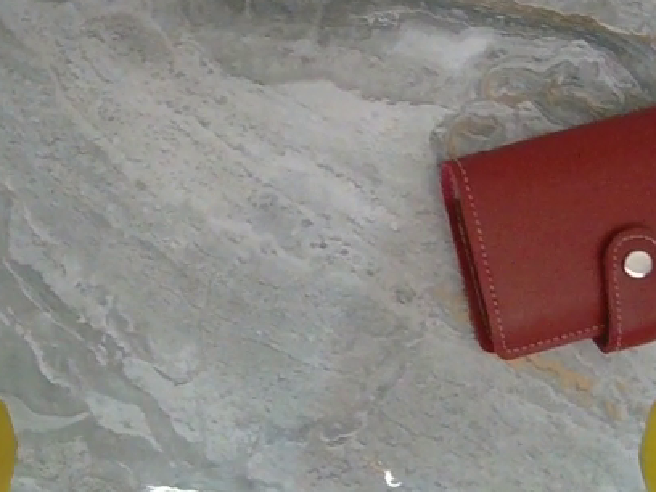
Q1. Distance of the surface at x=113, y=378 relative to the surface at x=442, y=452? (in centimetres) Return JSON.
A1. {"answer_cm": 12.6}

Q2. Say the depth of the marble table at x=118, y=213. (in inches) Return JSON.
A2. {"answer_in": 9.1}

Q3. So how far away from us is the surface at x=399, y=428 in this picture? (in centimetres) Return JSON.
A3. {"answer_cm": 24.2}

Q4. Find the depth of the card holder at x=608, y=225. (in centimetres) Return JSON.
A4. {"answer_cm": 22.0}

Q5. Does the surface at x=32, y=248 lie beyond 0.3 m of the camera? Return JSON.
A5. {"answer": false}

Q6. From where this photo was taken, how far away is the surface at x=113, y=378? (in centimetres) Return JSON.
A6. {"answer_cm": 23.5}

